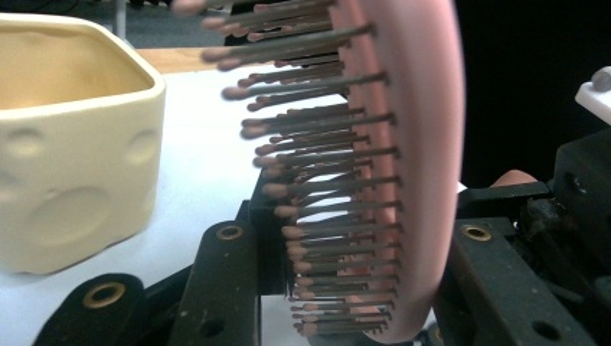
Prompt: the depth at point x=41, y=287?
A: 0.112m
B: 0.170m
Response: B: 0.170m

Prompt: depth of point x=88, y=244
A: 0.177m
B: 0.367m
Response: A: 0.177m

Prompt: Can you tell how far point x=254, y=248 is from the camera?
A: 0.048m
B: 0.070m
Response: B: 0.070m

Prompt: Is point x=376, y=330 more than 0.05m from where the picture was taken?
A: No
B: Yes
Response: B: Yes

